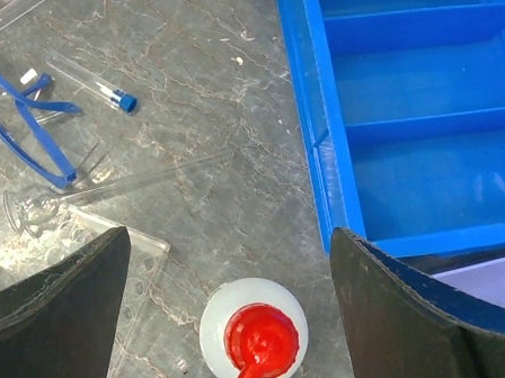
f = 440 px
Which way along the left-right axis of the frame is the blue bin at 443,60 from the hand? Format: JSON
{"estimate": "right"}
fingertips past the blue bin at 443,60 after moving the gripper 10 cm forward? Format: JSON
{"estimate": false}
